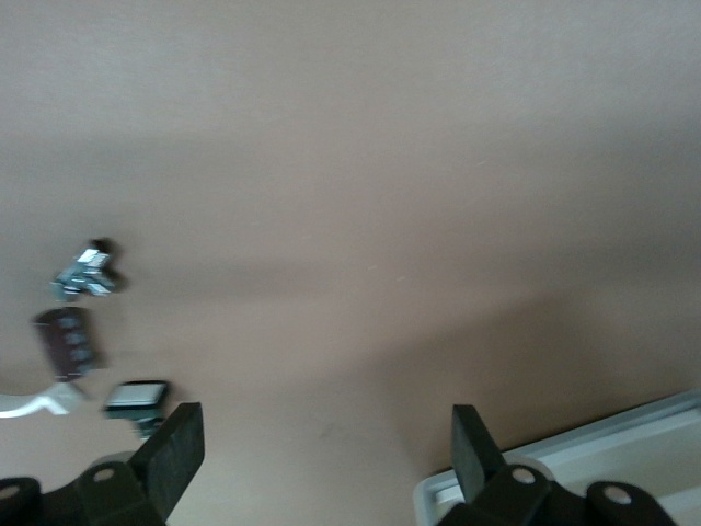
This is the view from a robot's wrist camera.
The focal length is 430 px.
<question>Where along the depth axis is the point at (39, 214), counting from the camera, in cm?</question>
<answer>Somewhere near 34.3 centimetres.</answer>
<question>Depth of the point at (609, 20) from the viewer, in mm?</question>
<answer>Approximately 280 millimetres.</answer>
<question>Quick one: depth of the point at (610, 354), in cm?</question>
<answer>It's roughly 37.5 centimetres from the lens.</answer>
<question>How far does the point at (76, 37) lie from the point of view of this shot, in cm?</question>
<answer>I'd say 29.4 centimetres.</answer>
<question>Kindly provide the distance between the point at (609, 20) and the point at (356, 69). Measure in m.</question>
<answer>About 0.171 metres.</answer>
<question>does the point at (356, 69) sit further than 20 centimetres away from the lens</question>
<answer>yes</answer>
